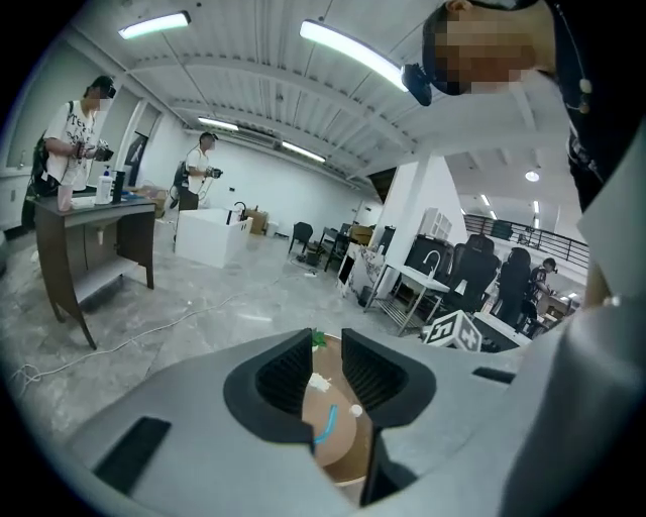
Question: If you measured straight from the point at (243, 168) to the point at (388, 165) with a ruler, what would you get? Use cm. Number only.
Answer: 393.9

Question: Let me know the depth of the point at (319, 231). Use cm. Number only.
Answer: 511.2

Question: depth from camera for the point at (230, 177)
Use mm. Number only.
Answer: 3796

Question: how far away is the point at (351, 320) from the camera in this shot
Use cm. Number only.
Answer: 166.3

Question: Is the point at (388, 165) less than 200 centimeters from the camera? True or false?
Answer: False.

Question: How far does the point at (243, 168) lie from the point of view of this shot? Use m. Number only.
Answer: 3.830

